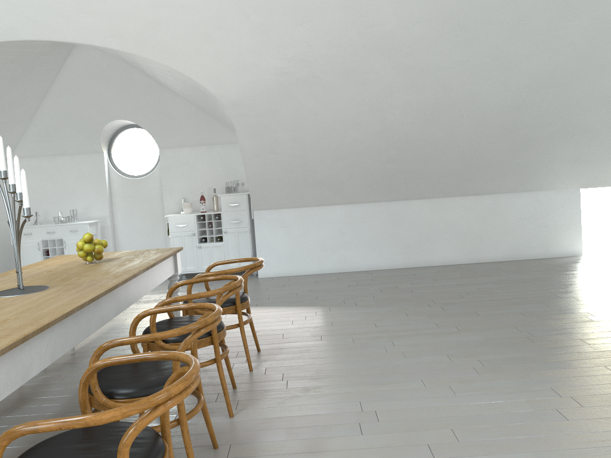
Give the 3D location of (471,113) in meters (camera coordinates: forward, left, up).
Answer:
(5.71, -1.80, 1.08)

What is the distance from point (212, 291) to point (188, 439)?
2.72ft

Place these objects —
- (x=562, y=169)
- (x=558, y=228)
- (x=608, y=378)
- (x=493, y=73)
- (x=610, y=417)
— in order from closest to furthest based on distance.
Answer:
(x=610, y=417) < (x=608, y=378) < (x=493, y=73) < (x=562, y=169) < (x=558, y=228)

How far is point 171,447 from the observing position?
1.78 meters

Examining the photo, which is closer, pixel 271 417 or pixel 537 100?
pixel 271 417

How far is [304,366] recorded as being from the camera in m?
3.62

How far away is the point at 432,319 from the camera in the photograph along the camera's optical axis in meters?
4.56

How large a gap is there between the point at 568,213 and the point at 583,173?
0.59 m

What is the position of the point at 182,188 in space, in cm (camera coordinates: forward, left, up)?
(775, 180, 37)

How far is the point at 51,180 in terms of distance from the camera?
7.73 metres

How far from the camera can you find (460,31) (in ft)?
15.7

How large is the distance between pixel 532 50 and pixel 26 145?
6630mm

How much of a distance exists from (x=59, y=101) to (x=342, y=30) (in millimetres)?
4218

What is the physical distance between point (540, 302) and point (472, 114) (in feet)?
6.89

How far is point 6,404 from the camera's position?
10.9 feet

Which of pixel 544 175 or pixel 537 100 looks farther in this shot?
pixel 544 175

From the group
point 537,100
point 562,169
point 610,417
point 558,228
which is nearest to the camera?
point 610,417

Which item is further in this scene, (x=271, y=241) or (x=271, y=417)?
(x=271, y=241)

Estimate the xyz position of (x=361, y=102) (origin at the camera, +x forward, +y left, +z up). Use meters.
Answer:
(5.47, -0.58, 1.15)

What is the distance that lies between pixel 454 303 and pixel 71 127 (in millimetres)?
5562

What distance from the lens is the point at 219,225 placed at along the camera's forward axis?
7790 millimetres

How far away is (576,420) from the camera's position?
261 cm

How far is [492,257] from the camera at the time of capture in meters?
7.12
